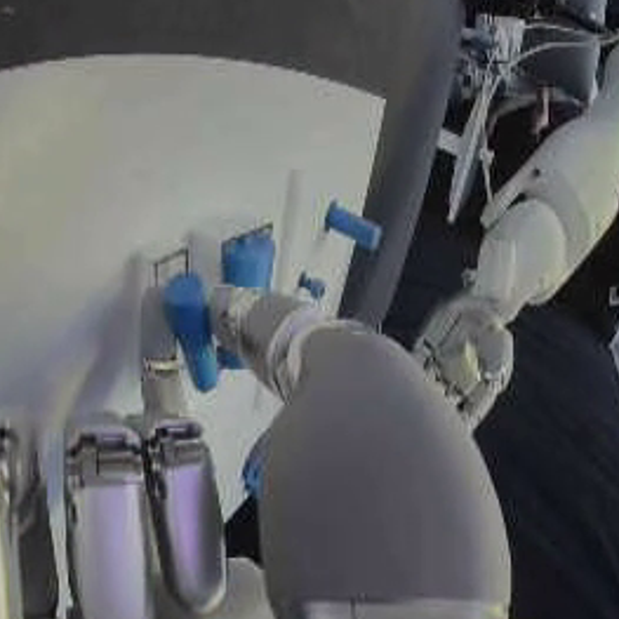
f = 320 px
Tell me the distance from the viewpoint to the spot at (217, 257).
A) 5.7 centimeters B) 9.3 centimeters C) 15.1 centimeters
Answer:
C) 15.1 centimeters
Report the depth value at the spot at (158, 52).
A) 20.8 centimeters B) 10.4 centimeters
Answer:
B) 10.4 centimeters
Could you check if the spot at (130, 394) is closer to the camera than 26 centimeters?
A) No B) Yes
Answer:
B) Yes
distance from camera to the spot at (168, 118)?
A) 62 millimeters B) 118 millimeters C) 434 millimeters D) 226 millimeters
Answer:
B) 118 millimeters
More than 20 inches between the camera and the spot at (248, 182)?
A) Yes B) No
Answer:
B) No
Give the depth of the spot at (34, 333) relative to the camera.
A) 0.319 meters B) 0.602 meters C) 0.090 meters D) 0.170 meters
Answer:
C) 0.090 meters
